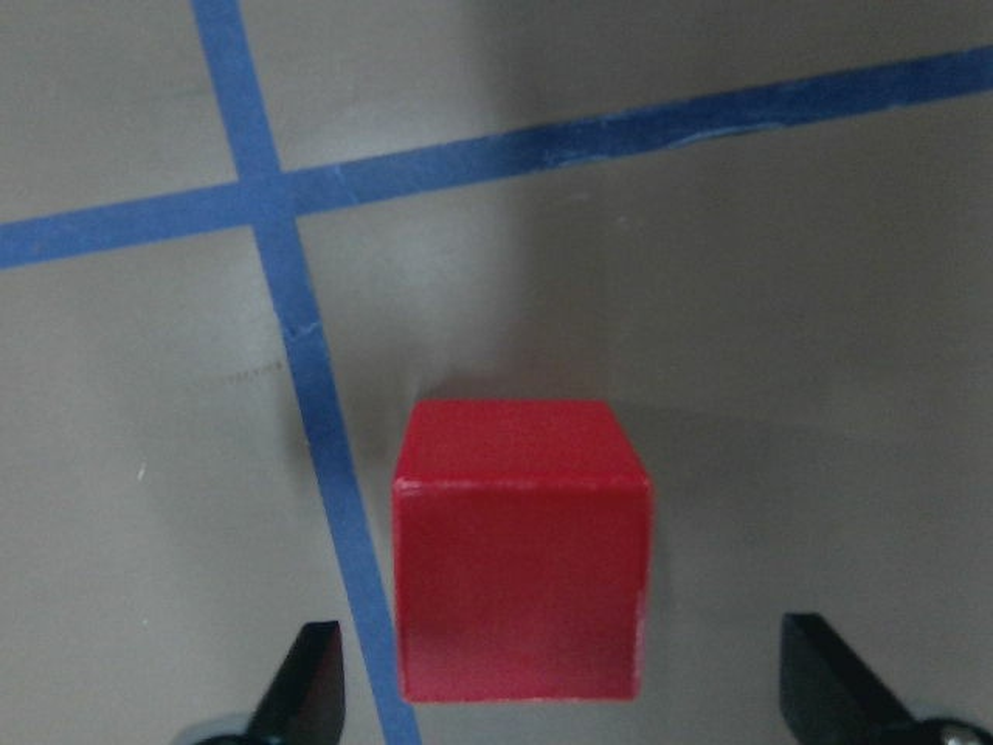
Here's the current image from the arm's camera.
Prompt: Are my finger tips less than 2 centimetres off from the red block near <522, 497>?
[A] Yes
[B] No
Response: B

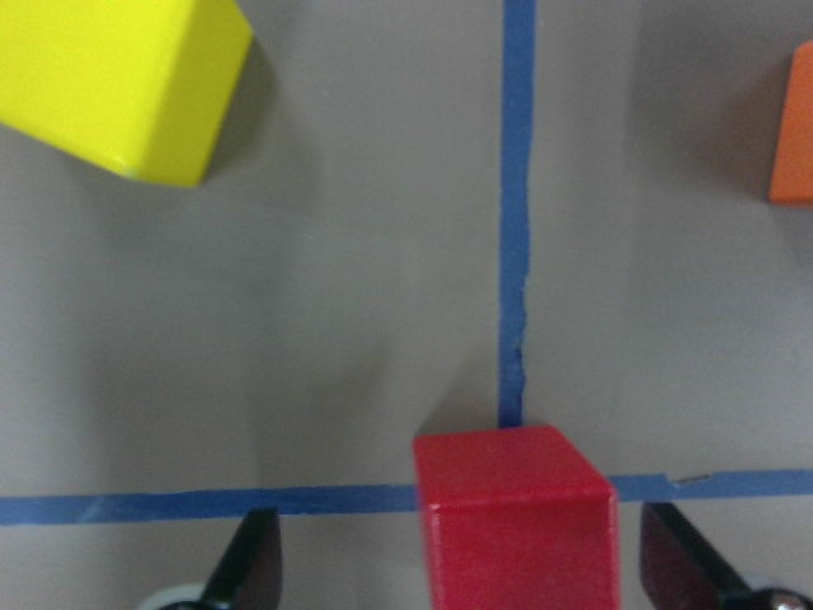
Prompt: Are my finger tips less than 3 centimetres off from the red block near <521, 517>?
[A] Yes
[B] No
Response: A

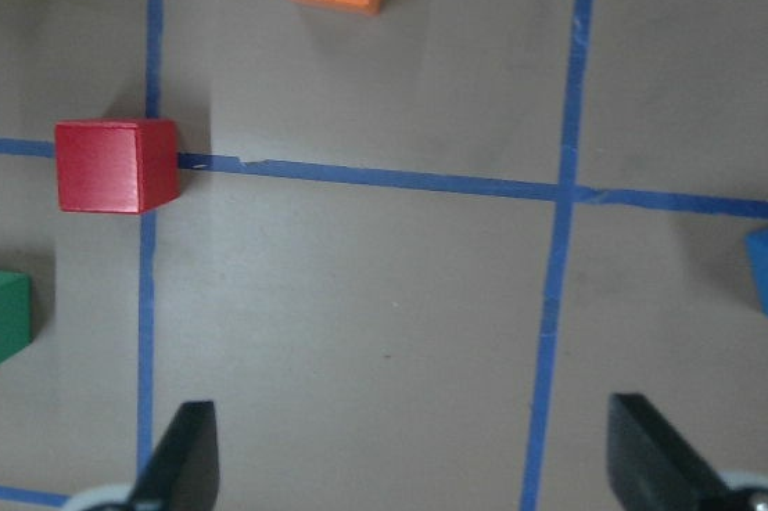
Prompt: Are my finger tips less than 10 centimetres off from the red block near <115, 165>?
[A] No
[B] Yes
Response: A

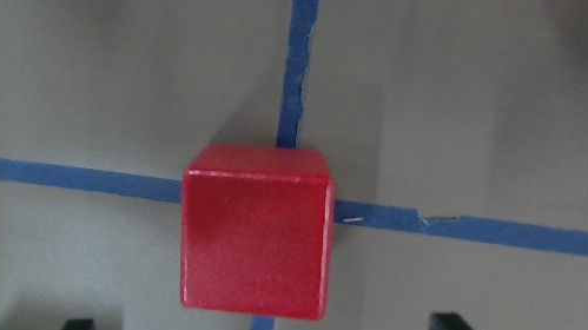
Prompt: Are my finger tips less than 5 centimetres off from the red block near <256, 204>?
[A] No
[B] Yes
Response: B

